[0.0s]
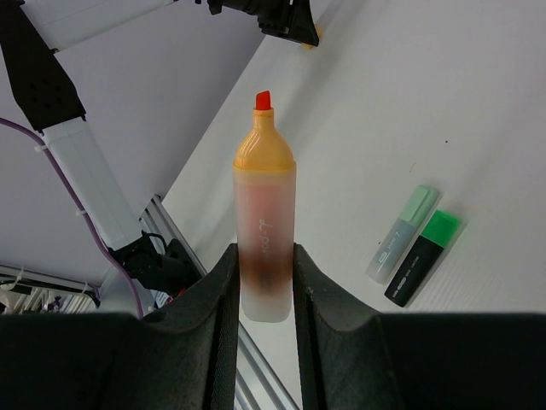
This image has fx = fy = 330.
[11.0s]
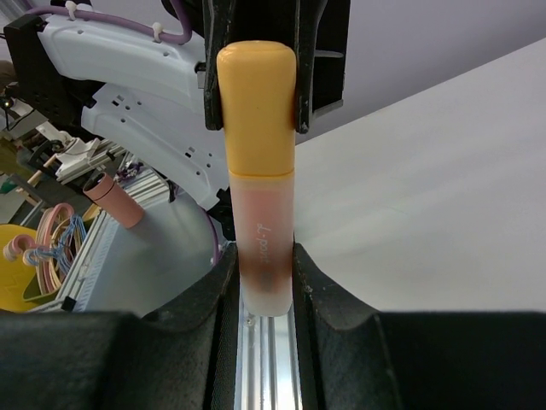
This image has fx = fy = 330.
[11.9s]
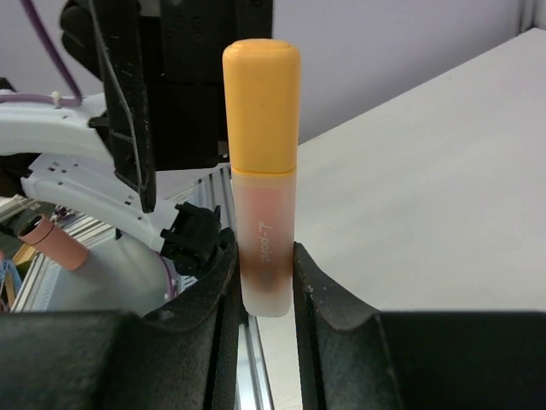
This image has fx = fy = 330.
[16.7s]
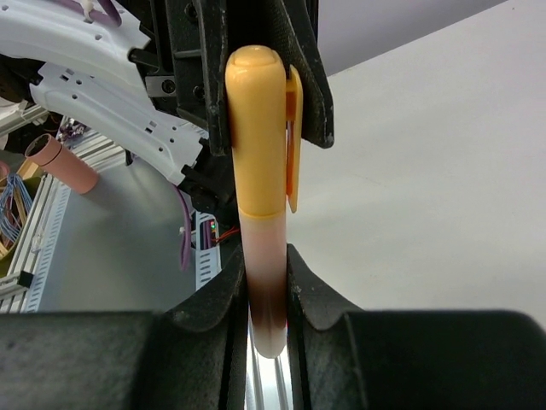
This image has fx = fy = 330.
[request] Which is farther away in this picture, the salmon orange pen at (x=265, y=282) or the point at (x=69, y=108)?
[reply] The point at (x=69, y=108)
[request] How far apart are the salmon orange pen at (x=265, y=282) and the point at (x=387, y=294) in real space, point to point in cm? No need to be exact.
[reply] About 34 cm
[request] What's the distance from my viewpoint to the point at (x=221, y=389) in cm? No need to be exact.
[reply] About 6 cm
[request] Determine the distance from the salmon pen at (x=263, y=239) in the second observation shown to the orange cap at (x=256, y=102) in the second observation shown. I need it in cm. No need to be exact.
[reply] About 5 cm
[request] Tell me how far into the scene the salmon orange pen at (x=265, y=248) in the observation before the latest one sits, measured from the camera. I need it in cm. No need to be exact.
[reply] About 13 cm
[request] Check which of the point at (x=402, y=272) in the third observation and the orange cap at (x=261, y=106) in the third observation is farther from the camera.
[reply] The point at (x=402, y=272) in the third observation
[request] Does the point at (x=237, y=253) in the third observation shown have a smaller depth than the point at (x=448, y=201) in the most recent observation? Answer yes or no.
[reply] Yes
